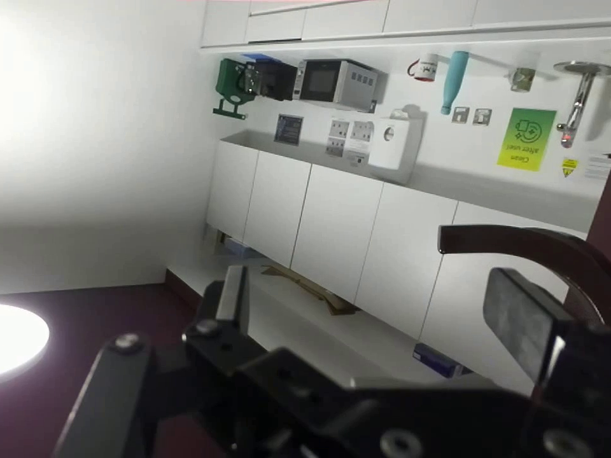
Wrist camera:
Does the point at (592, 298) or the point at (265, 322) sit farther from the camera?
The point at (265, 322)

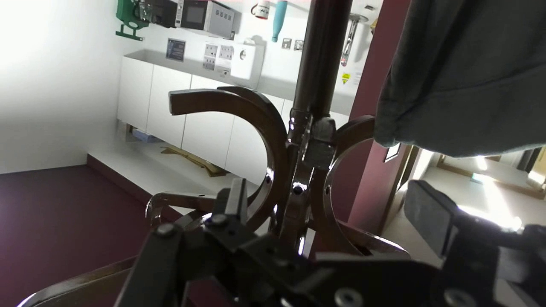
Does the point at (538, 175) or the point at (224, 146) sit farther from the camera?
The point at (538, 175)

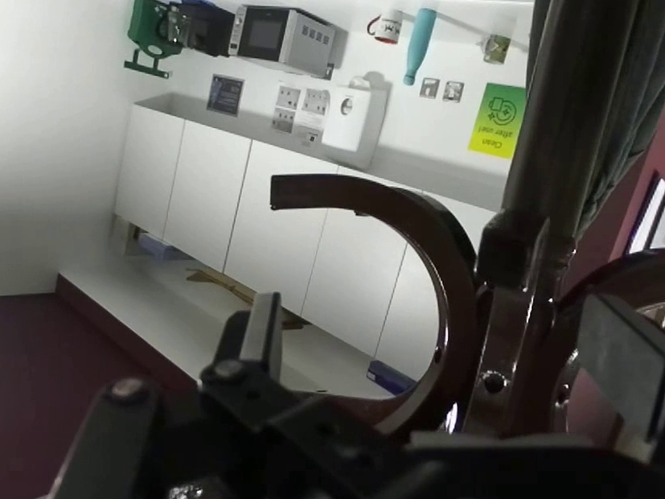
Does the point at (464, 39) or the point at (21, 290) sit farther from the camera?
The point at (21, 290)

